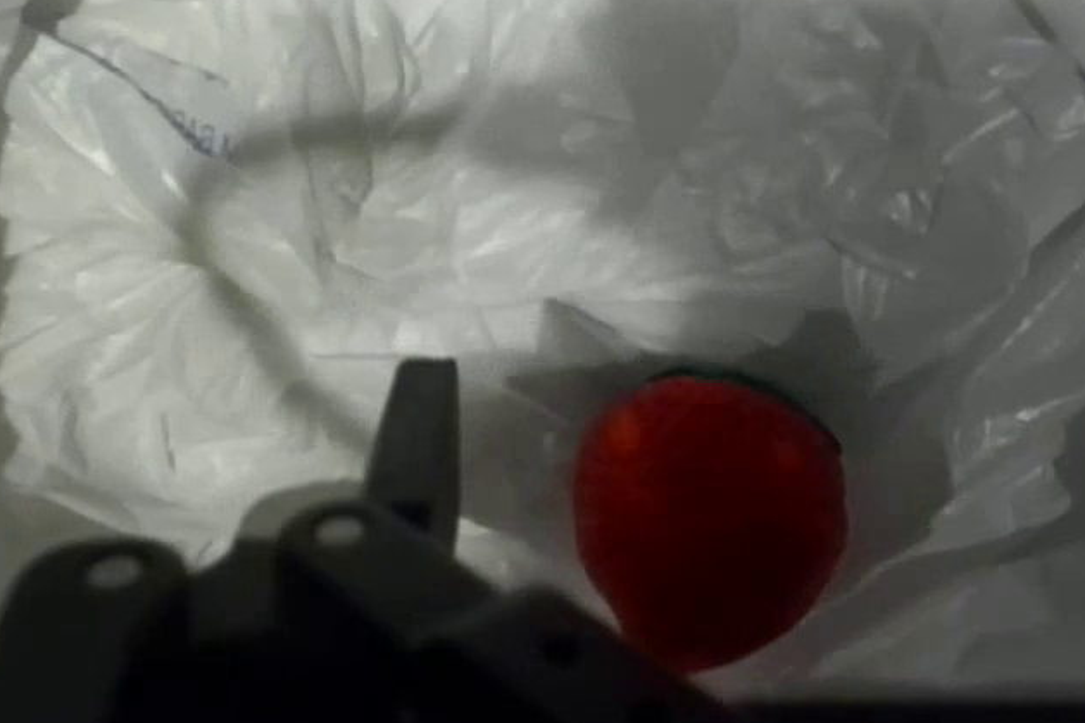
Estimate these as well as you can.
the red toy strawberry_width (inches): 1.8
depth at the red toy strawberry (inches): 7.8
